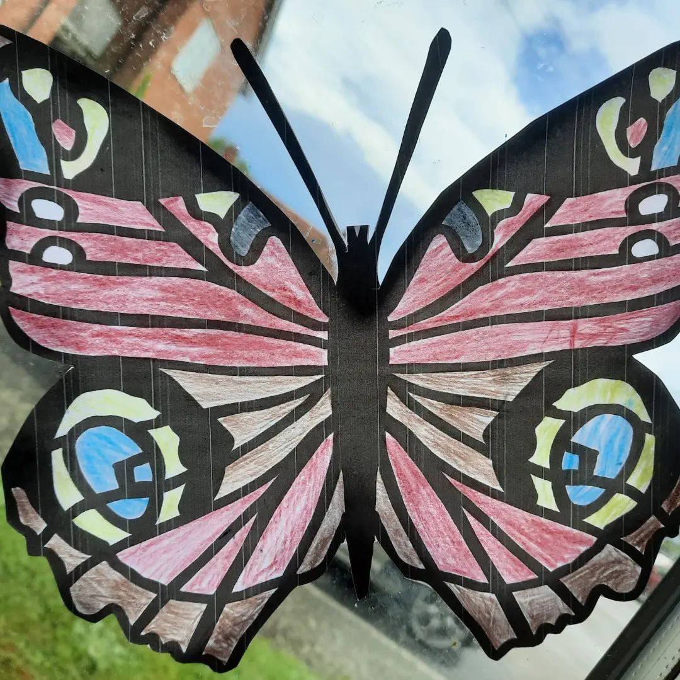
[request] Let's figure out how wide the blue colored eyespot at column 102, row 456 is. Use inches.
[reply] Around 1.0 in, I'd say.
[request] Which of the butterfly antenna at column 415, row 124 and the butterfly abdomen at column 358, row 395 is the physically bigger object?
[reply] It'd be the butterfly abdomen.
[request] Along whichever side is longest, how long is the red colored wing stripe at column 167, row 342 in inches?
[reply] 4.8 in end to end.
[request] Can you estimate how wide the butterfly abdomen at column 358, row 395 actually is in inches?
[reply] About 0.8 in, judging by the image.
